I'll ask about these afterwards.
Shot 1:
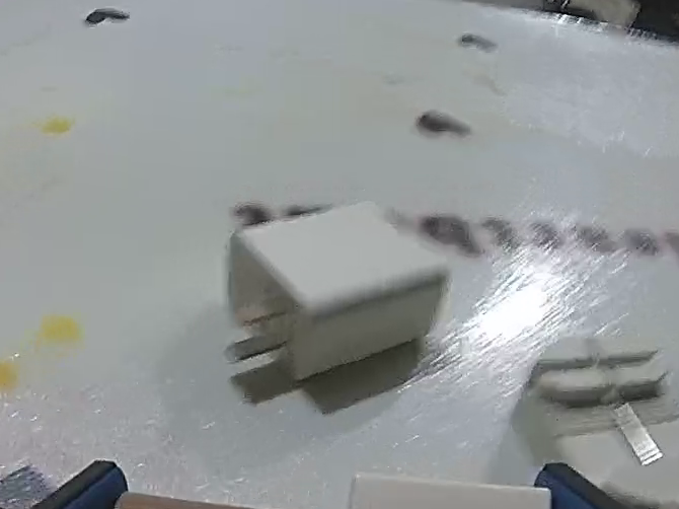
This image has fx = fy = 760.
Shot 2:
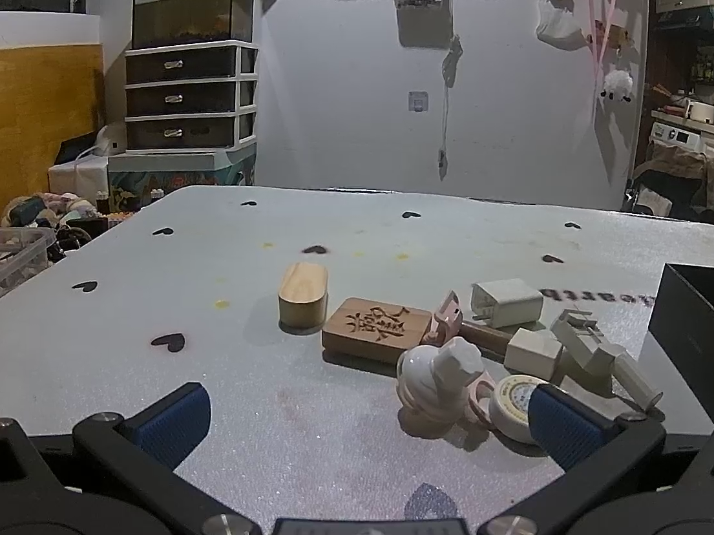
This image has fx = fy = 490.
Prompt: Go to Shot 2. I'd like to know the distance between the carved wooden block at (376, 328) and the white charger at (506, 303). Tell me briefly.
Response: I get 120 millimetres.

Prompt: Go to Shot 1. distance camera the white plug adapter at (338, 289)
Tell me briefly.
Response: It's about 204 millimetres away.

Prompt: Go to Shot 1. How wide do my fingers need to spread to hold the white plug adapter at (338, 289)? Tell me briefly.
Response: Best guess: 62 millimetres.

